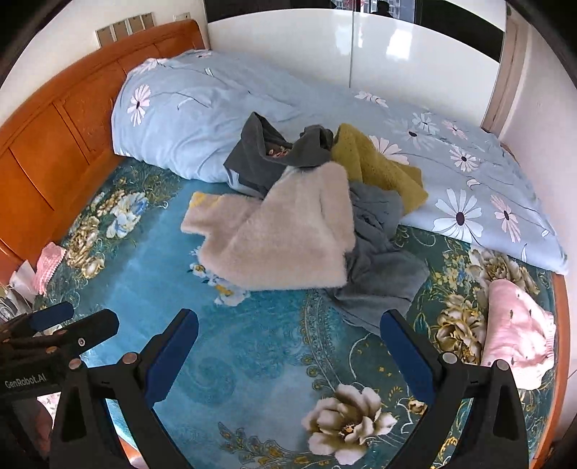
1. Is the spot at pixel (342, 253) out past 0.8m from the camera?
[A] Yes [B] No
B
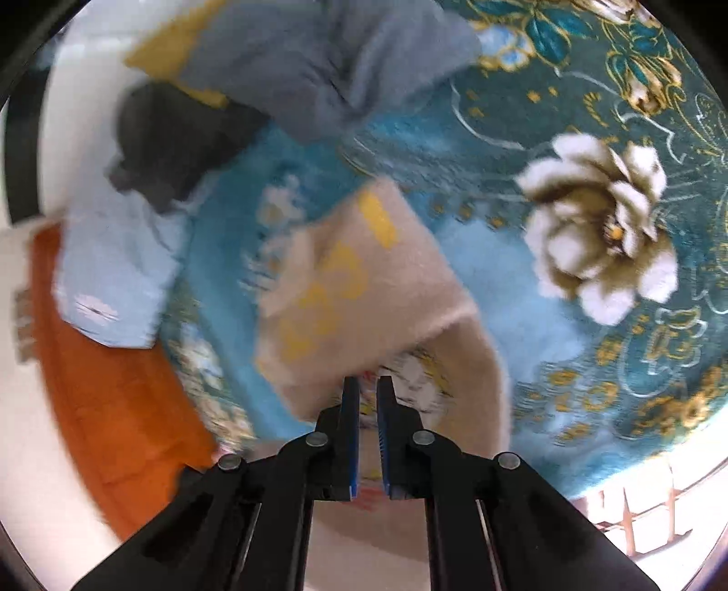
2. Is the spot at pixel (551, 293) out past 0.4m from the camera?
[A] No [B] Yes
A
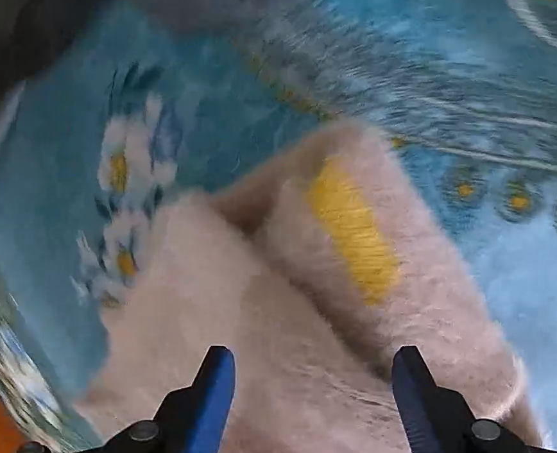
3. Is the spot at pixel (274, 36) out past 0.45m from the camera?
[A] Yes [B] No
B
